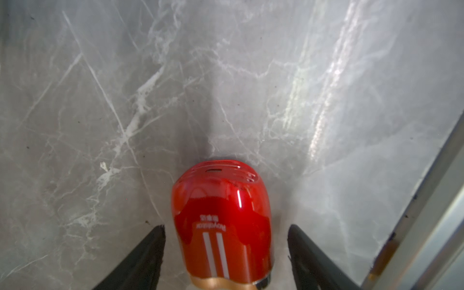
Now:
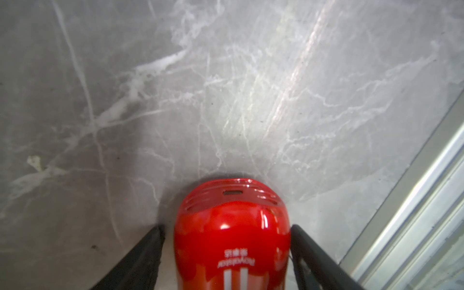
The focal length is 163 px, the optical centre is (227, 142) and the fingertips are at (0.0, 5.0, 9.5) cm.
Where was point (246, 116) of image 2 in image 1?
[224, 103]
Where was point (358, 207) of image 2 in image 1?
[388, 176]
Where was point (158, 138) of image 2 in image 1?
[164, 137]
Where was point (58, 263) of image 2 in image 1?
[130, 232]
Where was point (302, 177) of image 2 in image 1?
[298, 150]
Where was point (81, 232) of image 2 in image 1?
[137, 211]
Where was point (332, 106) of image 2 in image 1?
[310, 68]
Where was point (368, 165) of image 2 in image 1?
[385, 124]
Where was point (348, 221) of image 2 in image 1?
[377, 195]
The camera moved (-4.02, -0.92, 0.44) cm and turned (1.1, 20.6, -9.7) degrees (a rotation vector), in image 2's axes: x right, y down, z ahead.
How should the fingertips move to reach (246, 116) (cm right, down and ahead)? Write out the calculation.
In image 1: (224, 103)
Lens distortion: small
With the camera's turn undone = (224, 103) rotated by (-1.1, -20.6, 9.7) degrees = (170, 99)
Shift in x = 170 − 246 = -76 px
Pixels from centre = 170 − 227 = -57 px
Depth = (focal length × move right − pixels from centre × move ahead) / shift = (163 × (-4.02) − (-57) × 0.44) / (-76) = (-655.26 − (-25.08)) / (-76) = -630.18 / (-76) = 8.3 cm
Right of the camera = (x − centre x) × depth / focal length = (246 − 227) × 8.3 / 163 = 1.0 cm
Down from the camera = (y − centre y) × depth / focal length = (116 − 142) × 8.3 / 163 = -1.3 cm
Offset = (right, down, depth) − fingertips = (1.0, -1.3, 8.3) − (0.0, 5.0, 9.5) = (1.0, -6.3, -1.2) cm
If I closed now, would that point be between the fingertips? no
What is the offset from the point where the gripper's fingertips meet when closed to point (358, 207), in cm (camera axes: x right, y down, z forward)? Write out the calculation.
In image 1: (388, 176)
Lens distortion: small
With the camera's turn undone = (388, 176) rotated by (-1.1, -20.6, 9.7) degrees = (294, 188)
Shift in x = 294 − 358 = -64 px
Pixels from centre = 294 − 227 = 67 px
Depth = (focal length × move right − pixels from centre × move ahead) / shift = (163 × (-4.02) − 67 × 0.44) / (-64) = (-655.26 − 29.48) / (-64) = -684.74 / (-64) = 10.7 cm
Right of the camera ≈ 8.6 cm
Down from the camera ≈ 4.0 cm
Offset = (right, down, depth) − fingertips = (8.6, 4.0, 10.7) − (0.0, 5.0, 9.5) = (8.6, -1.0, 1.2) cm
If I closed now, would that point be between the fingertips? no
